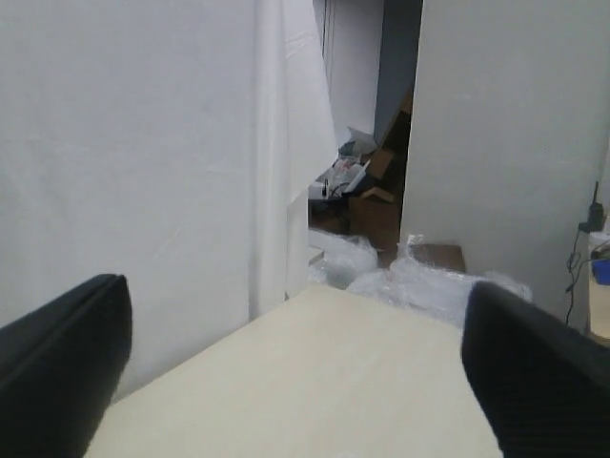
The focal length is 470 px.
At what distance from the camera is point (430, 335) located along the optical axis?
1016 millimetres

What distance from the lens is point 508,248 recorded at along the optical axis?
2261mm

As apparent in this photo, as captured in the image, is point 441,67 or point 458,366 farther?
point 441,67

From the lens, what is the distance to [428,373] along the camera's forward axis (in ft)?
2.890

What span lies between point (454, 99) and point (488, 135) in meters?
0.247

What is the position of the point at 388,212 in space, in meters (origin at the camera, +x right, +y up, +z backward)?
(0.553, -0.029, -3.055)

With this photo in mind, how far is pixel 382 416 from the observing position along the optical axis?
0.757m

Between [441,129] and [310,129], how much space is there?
59.15 inches

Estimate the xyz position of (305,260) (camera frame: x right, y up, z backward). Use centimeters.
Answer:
(0.5, -13.3, -119.1)

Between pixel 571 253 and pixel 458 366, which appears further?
pixel 571 253

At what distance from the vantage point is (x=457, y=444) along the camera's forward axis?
0.708 metres

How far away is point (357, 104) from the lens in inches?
152.35

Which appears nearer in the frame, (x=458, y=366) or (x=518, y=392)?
(x=518, y=392)

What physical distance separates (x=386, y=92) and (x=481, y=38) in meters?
1.728

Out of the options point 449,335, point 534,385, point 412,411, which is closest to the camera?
point 534,385

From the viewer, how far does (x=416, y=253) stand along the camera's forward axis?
2551 mm

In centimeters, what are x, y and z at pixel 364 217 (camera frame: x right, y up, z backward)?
(41.8, -6.3, -320.4)

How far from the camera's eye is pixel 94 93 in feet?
2.030

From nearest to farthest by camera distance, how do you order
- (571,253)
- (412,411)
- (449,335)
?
1. (412,411)
2. (449,335)
3. (571,253)

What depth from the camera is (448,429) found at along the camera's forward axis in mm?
736

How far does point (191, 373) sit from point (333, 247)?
1731mm

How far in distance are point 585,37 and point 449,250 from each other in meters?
1.126

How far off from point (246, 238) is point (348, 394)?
0.350m
